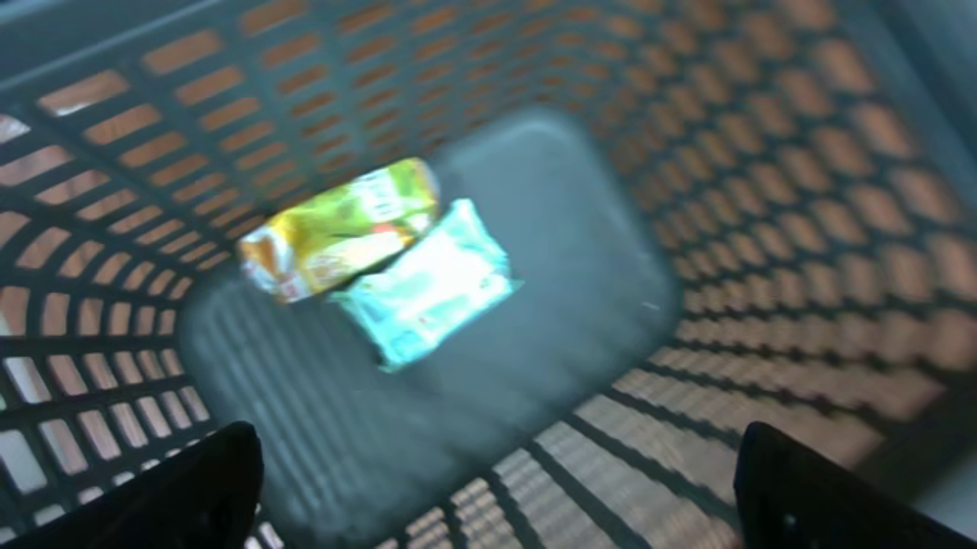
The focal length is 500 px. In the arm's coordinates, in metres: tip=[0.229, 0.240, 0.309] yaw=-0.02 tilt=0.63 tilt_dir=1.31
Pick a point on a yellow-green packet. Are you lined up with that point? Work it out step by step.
Yellow-green packet: pixel (339, 227)
Spot straight below the gripper: (422, 378)
Offset right in the picture ≈ -0.061 m
Offset up in the picture ≈ 0.104 m
Picture right, in the arm's axes = (cos(yaw), sin(yaw)) = (cos(-0.02), sin(-0.02)) = (1.000, -0.020)
Picture up, in the arm's axes = (-sin(yaw), cos(yaw)) = (0.020, 1.000)
Move = offset right × picture right + offset up × picture up = -0.061 × (1.000, -0.020) + 0.104 × (0.020, 1.000) = (-0.059, 0.105) m
Goal = tip + move = (0.229, 0.240) + (-0.059, 0.105) = (0.170, 0.345) m
Length of the move = √((-0.059)² + 0.105²) = 0.120 m
Lined up (within 0.02 m)? 0.120 ≥ 0.02, so no
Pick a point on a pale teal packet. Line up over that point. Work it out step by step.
Pale teal packet: pixel (429, 282)
Spot straight below the gripper: (422, 378)
Offset right in the picture ≈ 0.003 m
Offset up in the picture ≈ 0.069 m
Picture right, in the arm's axes = (cos(yaw), sin(yaw)) = (cos(-0.02), sin(-0.02)) = (1.000, -0.020)
Picture up, in the arm's axes = (-sin(yaw), cos(yaw)) = (0.020, 1.000)
Move = offset right × picture right + offset up × picture up = 0.003 × (1.000, -0.020) + 0.069 × (0.020, 1.000) = (0.004, 0.069) m
Goal = tip + move = (0.229, 0.240) + (0.004, 0.069) = (0.233, 0.309) m
Length of the move = √(0.004² + 0.069²) = 0.069 m
Already lined up (within 0.02 m)? 0.069 ≥ 0.02, so no
